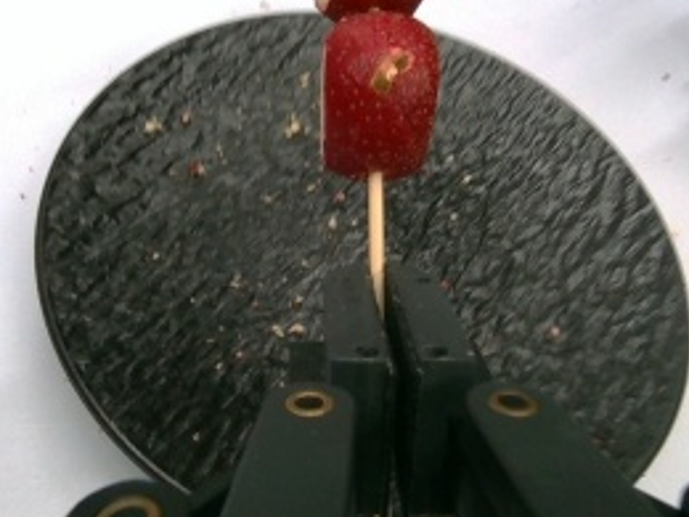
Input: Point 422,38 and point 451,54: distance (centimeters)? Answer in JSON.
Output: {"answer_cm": 15.9}
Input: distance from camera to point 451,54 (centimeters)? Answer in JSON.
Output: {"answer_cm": 24.7}
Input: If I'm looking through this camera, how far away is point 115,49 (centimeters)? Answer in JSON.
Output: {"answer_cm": 23.8}
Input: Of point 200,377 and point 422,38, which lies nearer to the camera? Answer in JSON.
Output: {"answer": "point 422,38"}
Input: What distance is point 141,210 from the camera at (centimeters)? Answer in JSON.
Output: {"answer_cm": 17.8}
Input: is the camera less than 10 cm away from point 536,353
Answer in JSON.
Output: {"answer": false}
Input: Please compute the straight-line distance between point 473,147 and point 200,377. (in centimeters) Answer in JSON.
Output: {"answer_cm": 14.1}
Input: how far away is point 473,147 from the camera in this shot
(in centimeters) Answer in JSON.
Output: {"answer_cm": 23.1}
